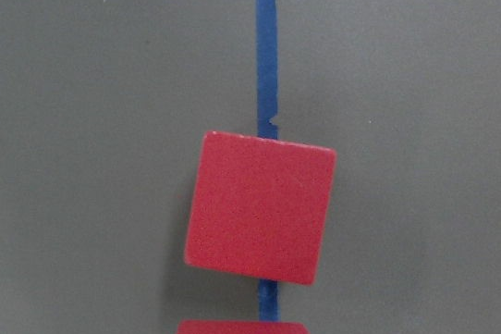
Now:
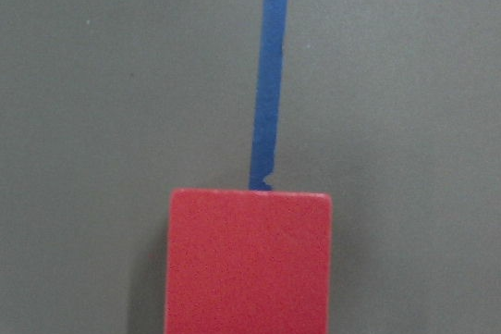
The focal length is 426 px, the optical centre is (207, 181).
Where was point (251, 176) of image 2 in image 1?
[259, 118]
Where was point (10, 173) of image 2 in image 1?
[53, 138]
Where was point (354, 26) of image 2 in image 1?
out of view
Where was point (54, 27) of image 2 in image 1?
[75, 8]
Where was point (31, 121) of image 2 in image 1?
[66, 92]
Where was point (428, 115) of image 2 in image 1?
[411, 48]
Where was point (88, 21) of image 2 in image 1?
[104, 0]
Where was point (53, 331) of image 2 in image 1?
[104, 267]
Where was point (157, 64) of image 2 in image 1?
[168, 30]
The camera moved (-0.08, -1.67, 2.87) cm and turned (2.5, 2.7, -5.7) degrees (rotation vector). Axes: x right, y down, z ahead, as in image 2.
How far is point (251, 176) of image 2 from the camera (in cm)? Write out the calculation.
Same point in image 1: (259, 118)
Lens distortion: small
With the camera's turn undone = (259, 118) rotated by (-2.5, -2.7, 5.7) degrees = (244, 142)
Disparity in y = 142 - 176 = -34 px
Pixels from centre = 142 - 181 = -39 px
Depth = (focal length * move down - pixels from centre * move ahead) / disparity = (426 * (-1.67) - (-39) * 2.87) / (-34) = (-711.42 - (-111.93)) / (-34) = -599.49 / (-34) = 17.6 cm
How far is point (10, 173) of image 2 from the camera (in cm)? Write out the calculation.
Same point in image 1: (53, 138)
Lens distortion: small
With the camera's turn undone = (53, 138) rotated by (-2.5, -2.7, 5.7) degrees = (35, 140)
Disparity in y = 140 - 173 = -33 px
Pixels from centre = 140 - 181 = -41 px
Depth = (focal length * move down - pixels from centre * move ahead) / disparity = (426 * (-1.67) - (-41) * 2.87) / (-33) = (-711.42 - (-117.67)) / (-33) = -593.75 / (-33) = 18.0 cm
